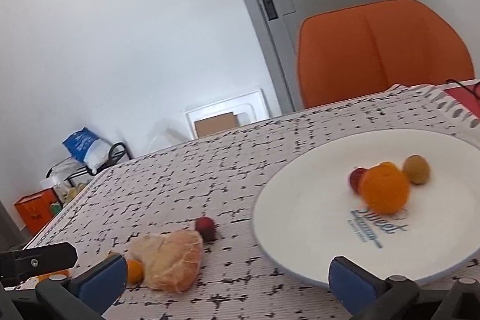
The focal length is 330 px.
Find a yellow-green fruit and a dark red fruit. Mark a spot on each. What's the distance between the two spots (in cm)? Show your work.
Yellow-green fruit: pixel (416, 169), depth: about 25.1 cm
Dark red fruit: pixel (205, 227), depth: about 30.6 cm
Offset in the image plane: about 19.4 cm
Depth offset = 30.6 - 25.1 = 5.5 cm
Distance = sqrt(offset in the image plane^2 + depth offset^2) = sqrt(19.4^2 + 5.5^2) = 20.2 cm
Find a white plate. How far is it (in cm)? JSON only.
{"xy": [304, 207], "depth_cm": 28.5}
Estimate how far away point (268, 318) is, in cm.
20.7
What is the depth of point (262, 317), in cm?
20.9
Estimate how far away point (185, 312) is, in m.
0.238
